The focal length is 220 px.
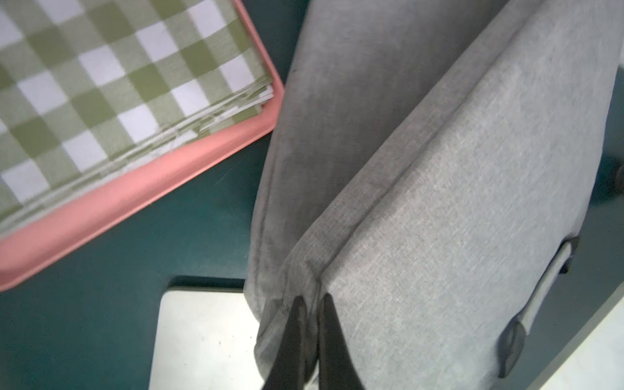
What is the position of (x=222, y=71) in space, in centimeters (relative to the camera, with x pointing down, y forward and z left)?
(-10.4, 20.3, 8.2)

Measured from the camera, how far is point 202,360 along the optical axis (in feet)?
0.73

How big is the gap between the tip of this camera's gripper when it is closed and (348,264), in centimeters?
2.6

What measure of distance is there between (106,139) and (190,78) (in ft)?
0.28

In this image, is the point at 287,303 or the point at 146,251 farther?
the point at 146,251

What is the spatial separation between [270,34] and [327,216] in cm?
20.0

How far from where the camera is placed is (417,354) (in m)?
0.14

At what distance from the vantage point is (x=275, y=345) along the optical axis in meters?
0.09

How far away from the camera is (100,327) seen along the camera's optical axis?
203 millimetres

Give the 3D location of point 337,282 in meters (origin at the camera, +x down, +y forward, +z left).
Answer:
(0.037, 0.094, -0.012)

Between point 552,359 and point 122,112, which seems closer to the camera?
point 122,112

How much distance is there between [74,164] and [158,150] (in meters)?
0.06

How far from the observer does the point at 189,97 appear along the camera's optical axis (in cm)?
19.8

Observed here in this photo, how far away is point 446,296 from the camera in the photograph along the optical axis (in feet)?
0.43

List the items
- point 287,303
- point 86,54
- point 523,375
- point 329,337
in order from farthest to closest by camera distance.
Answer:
point 523,375 > point 86,54 > point 287,303 > point 329,337

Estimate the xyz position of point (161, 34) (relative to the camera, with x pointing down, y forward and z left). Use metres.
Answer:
(-0.127, 0.188, 0.128)

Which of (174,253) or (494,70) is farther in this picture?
(174,253)

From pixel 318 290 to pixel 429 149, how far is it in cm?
7.7

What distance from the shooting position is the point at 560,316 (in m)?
0.34

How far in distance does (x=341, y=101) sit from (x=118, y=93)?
18.7 cm

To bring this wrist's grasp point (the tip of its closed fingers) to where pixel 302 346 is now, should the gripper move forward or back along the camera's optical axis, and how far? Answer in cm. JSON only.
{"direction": "back", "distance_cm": 2.7}

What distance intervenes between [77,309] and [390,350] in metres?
0.27

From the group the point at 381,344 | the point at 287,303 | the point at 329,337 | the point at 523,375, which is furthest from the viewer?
the point at 523,375

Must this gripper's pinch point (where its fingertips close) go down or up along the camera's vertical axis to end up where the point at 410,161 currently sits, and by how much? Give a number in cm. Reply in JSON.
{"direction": "up", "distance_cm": 6.3}

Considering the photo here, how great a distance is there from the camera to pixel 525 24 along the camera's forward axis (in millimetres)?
107

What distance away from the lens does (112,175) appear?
0.19 meters

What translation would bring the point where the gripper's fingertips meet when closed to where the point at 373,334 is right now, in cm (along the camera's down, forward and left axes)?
(2.5, 2.6, -3.5)
